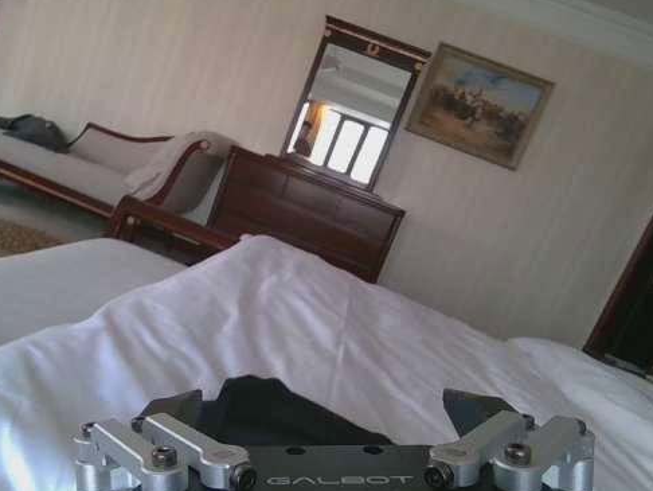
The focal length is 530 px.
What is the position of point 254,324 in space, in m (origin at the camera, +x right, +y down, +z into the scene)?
(-0.130, 0.143, 0.943)

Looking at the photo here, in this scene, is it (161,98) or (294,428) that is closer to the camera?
(294,428)

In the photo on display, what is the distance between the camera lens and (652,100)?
3582 millimetres

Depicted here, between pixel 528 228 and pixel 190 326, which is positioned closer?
pixel 190 326

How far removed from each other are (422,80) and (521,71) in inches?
25.21

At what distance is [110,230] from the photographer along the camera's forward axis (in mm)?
1839

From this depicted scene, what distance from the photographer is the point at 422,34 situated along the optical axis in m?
3.63

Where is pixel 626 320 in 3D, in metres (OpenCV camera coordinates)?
(1.976, 0.501, 3.565)

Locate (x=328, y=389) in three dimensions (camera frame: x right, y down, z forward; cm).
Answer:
(0.3, 21.3, 77.4)

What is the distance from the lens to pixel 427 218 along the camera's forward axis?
374.5 centimetres

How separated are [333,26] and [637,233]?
8.035 ft

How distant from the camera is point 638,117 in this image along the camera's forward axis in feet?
11.80

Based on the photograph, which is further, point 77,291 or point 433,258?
point 433,258

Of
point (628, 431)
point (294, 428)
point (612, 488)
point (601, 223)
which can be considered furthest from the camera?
point (601, 223)

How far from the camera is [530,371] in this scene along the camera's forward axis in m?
1.47

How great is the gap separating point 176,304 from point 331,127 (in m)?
2.96

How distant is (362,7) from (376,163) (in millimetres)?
1031

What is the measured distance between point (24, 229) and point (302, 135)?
1.86 metres

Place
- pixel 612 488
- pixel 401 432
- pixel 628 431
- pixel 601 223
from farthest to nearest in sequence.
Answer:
pixel 601 223 > pixel 628 431 > pixel 612 488 > pixel 401 432

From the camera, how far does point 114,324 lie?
0.71 m

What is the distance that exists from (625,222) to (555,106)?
90.7cm

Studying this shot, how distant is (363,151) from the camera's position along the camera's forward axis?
369.8cm

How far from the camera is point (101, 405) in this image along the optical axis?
0.50 meters
